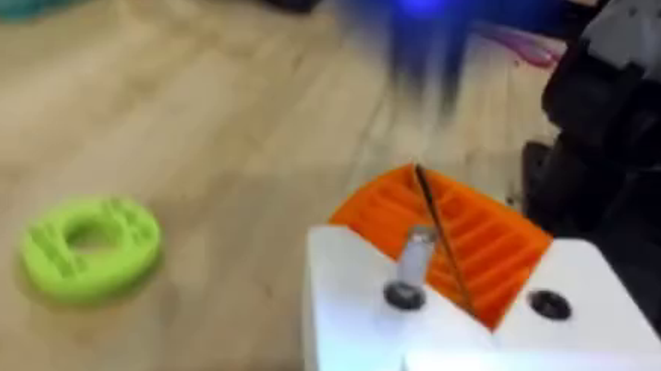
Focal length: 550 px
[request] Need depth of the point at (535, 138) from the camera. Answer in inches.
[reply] 24.9 inches.
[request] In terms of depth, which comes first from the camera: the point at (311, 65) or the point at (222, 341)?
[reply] Closer: the point at (222, 341)
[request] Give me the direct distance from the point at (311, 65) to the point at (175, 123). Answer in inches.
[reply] 8.9 inches
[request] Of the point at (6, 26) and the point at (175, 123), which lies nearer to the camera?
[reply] Should be the point at (175, 123).
